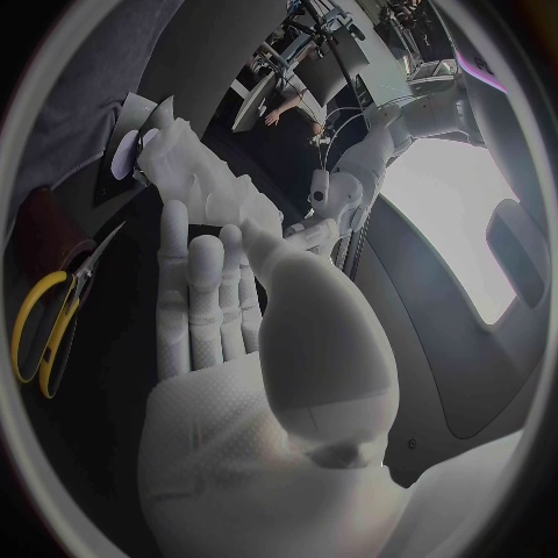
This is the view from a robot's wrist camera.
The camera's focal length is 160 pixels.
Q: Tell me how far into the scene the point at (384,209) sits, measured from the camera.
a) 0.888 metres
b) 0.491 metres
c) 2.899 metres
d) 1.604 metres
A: d
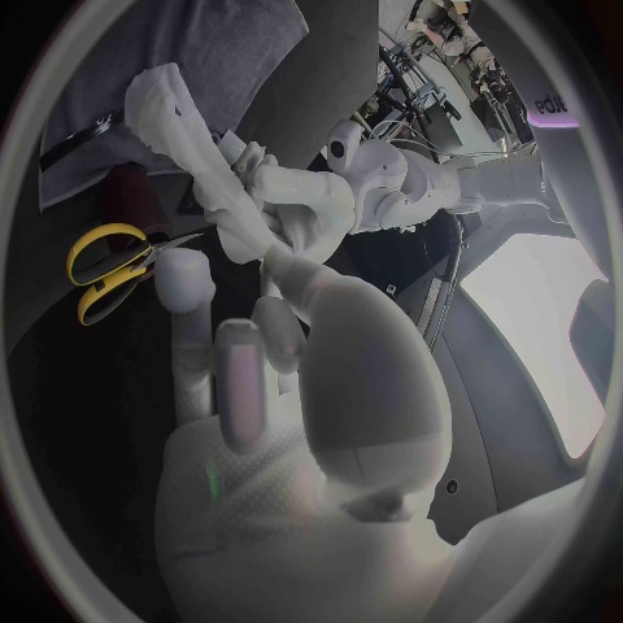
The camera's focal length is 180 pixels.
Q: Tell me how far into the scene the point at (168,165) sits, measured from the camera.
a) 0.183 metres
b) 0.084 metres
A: a
